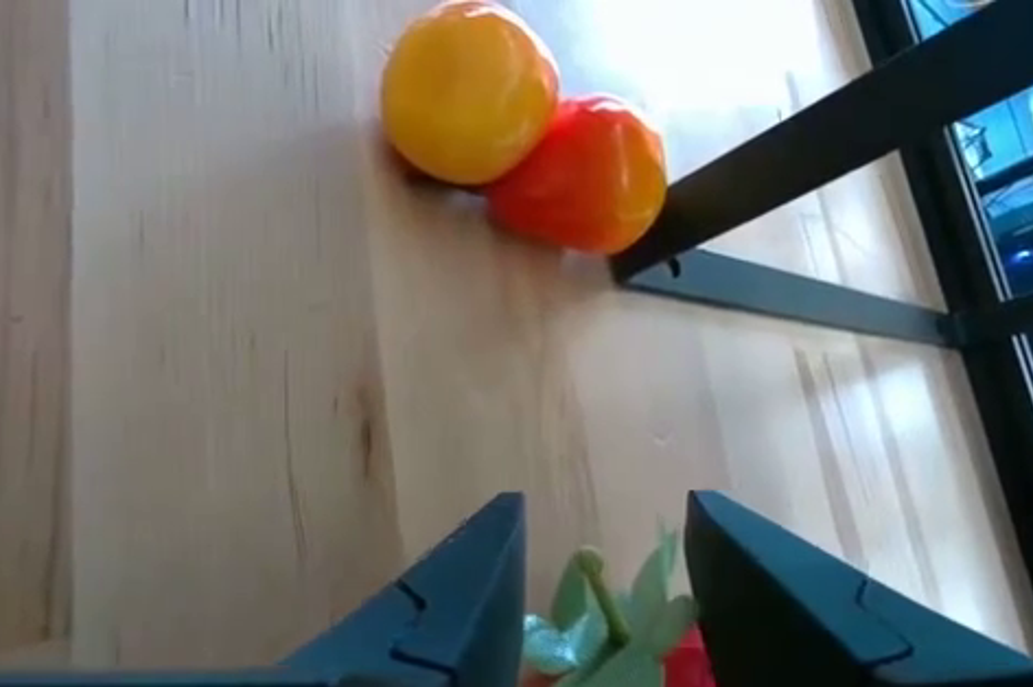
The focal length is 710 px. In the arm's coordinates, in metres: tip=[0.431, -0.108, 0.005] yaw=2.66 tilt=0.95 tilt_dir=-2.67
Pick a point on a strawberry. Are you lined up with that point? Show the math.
Strawberry: pixel (635, 679)
Where the gripper would land if lowered straight down: (566, 526)
Error right in the image ≈ 0.001 m
Error up in the image ≈ -0.024 m
Image right, in the arm's axes = (cos(yaw), sin(yaw)) = (cos(2.66), sin(2.66)) = (-0.886, 0.463)
Image up, in the arm's axes = (-sin(yaw), cos(yaw)) = (-0.463, -0.886)
Move = error right × image right + error up × image up = 0.001 × (-0.886, 0.463) + (-0.024) × (-0.463, -0.886) = (0.010, 0.022) m
New position = tip + move = (0.431, -0.108) + (0.010, 0.022) = (0.441, -0.086) m
Length of the move = √(0.010² + 0.022²) = 0.024 m
Lined up (within 0.02 m)? 0.024 ≥ 0.02, so no
